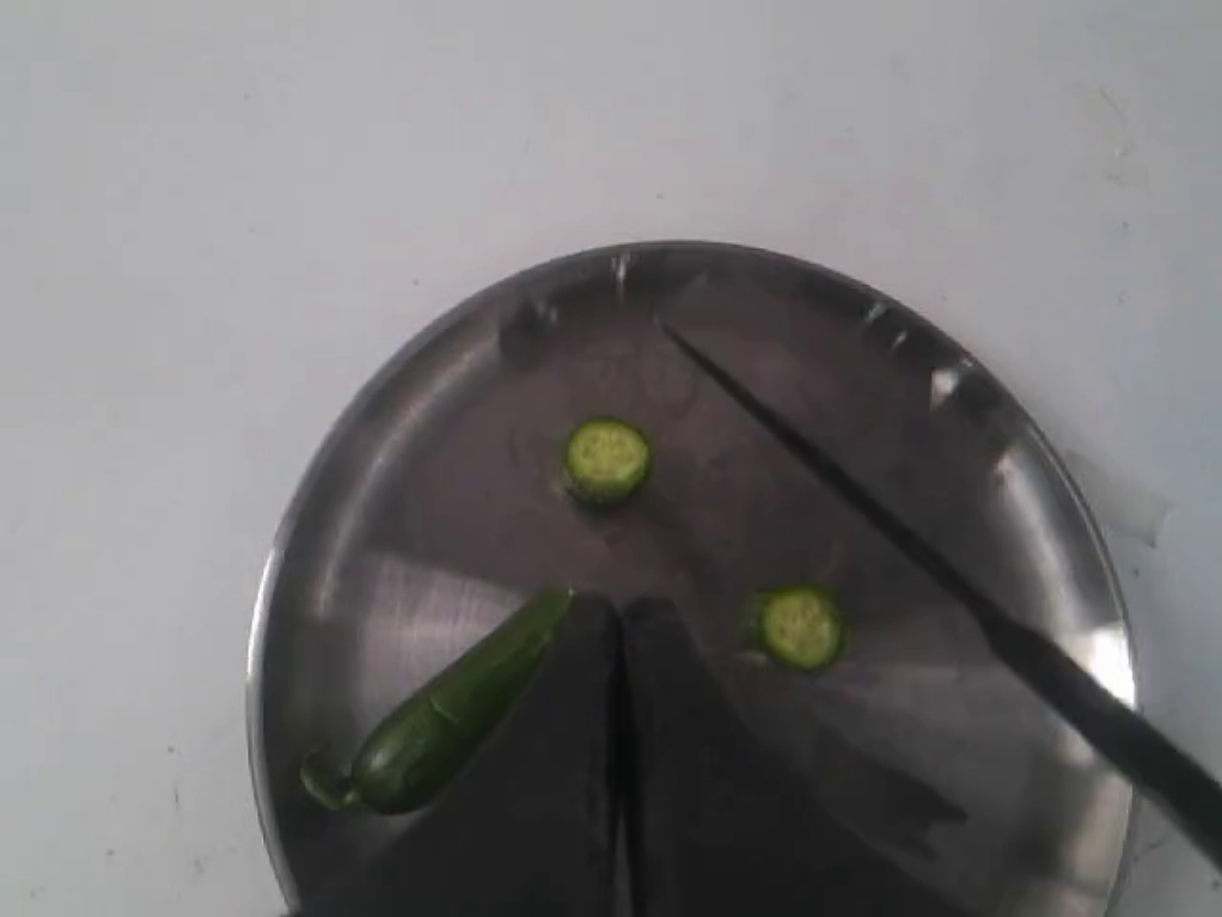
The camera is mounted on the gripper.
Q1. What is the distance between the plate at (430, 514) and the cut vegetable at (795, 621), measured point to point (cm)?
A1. 11.4

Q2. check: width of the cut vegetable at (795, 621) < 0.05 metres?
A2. yes

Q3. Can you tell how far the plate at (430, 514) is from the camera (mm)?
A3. 283

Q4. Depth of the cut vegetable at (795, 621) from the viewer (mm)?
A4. 282

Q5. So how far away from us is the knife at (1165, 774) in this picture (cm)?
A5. 30.5

